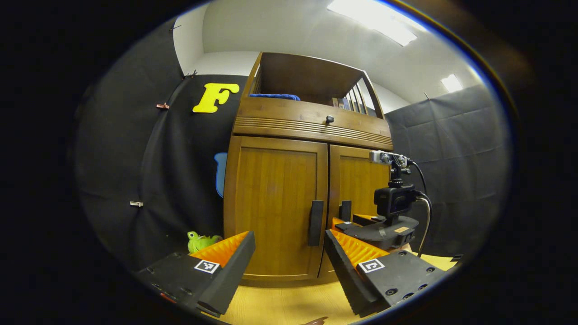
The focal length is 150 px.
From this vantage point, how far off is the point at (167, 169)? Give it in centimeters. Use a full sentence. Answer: The point at (167, 169) has a depth from the camera of 64.0 centimeters.
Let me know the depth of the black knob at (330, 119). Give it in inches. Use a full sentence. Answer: In this image, the depth of the black knob at (330, 119) is roughly 16.1 inches.
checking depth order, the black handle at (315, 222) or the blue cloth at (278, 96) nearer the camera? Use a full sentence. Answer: Between the black handle at (315, 222) and the blue cloth at (278, 96), the one more in the foreground is the black handle.
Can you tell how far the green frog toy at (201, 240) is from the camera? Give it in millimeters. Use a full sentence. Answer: The green frog toy at (201, 240) appears at a camera distance of 376 millimeters.
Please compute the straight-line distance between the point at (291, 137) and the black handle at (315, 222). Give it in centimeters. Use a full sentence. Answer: As the crow flies, the point at (291, 137) to the black handle at (315, 222) is 26.9 centimeters.
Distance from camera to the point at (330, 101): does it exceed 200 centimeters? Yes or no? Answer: No.
